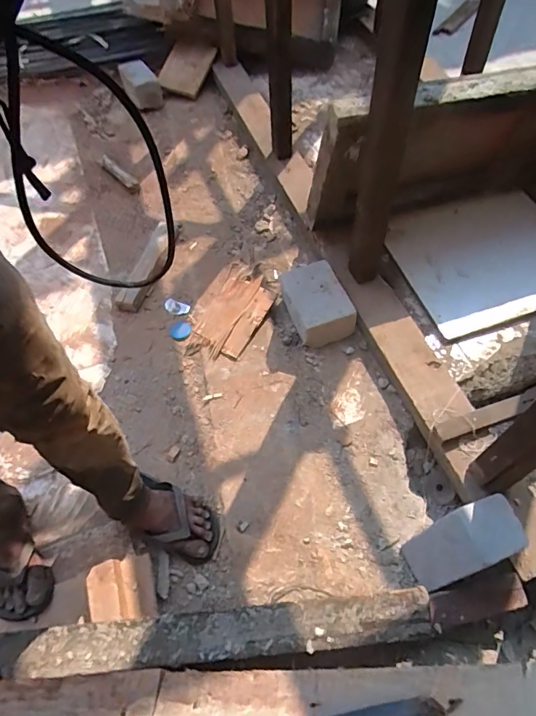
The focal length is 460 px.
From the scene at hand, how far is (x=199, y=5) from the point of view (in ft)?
4.997

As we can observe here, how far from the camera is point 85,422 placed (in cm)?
68.3

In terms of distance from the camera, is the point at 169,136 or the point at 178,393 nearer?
the point at 178,393

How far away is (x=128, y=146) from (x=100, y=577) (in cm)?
135.1

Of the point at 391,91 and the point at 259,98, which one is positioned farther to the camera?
the point at 259,98

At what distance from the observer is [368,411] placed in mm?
1110

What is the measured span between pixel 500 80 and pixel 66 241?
124.1cm

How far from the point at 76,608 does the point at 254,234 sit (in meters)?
1.046

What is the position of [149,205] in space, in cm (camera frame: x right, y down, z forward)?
(-37.2, -48.0, 148.0)

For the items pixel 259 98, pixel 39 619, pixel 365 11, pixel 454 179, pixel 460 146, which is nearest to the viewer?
pixel 39 619

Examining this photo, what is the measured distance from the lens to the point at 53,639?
2.583ft

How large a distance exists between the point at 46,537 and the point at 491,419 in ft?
3.195

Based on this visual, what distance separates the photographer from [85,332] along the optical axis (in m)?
1.260

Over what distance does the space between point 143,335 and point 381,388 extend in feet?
2.090

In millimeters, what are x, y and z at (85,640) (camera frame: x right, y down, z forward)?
(-291, 454, 781)

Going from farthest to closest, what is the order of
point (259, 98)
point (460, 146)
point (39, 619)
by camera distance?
1. point (259, 98)
2. point (460, 146)
3. point (39, 619)

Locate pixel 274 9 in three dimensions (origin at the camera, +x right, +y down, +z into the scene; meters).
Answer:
(0.017, -0.818, 1.069)

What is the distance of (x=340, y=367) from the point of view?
117.2 centimetres

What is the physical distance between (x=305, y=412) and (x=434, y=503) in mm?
371

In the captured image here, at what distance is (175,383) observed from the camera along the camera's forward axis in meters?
1.182

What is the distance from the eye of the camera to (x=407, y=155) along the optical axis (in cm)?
115.2

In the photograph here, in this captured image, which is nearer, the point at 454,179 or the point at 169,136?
the point at 454,179

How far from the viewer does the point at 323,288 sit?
116.1cm
